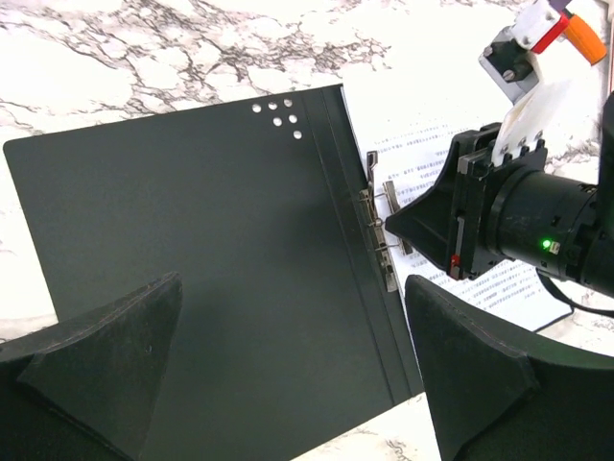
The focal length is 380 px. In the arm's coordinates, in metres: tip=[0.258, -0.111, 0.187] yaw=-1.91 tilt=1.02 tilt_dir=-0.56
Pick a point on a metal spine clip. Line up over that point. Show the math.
Metal spine clip: at (380, 236)
Spot straight below the gripper: (233, 279)
Gap right in the picture ≈ 0.137 m
Gap up in the picture ≈ 0.040 m
Picture right, in the arm's axes = (cos(yaw), sin(yaw)) = (cos(-1.91), sin(-1.91)) = (-0.333, -0.943)
Picture up, in the arm's axes = (-sin(yaw), cos(yaw)) = (0.943, -0.333)
Move = gap right × picture right + gap up × picture up = 0.137 × (-0.333, -0.943) + 0.040 × (0.943, -0.333) = (-0.008, -0.143) m
New position = tip + move = (0.258, -0.111) + (-0.008, -0.143) = (0.250, -0.254) m
Distance to move = √((-0.008)² + (-0.143)²) = 0.143 m
Already lined up (within 0.02 m)? 0.143 ≥ 0.02, so no
